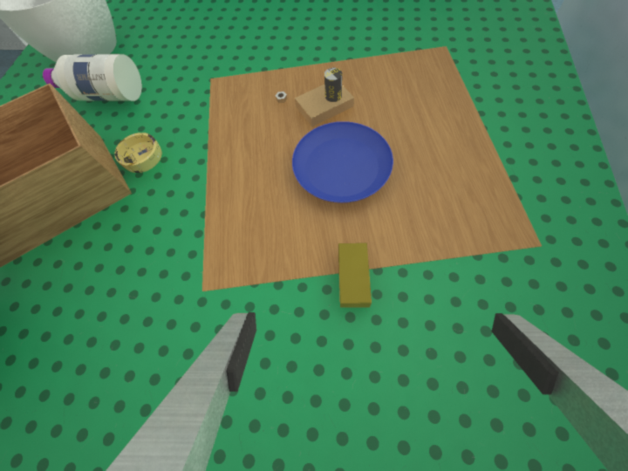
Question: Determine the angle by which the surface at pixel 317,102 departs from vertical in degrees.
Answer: 90°

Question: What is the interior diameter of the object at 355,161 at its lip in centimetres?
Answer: 13.7cm

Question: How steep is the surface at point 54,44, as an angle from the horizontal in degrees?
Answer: 79°

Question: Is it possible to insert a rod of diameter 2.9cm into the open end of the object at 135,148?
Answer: yep

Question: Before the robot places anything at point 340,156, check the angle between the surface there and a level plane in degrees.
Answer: 0°

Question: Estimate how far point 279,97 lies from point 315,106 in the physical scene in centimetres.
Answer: 7.6cm

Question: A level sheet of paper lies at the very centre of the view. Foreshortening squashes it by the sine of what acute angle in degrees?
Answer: 64°

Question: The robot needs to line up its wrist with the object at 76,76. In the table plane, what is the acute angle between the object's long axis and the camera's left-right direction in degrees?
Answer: 4°

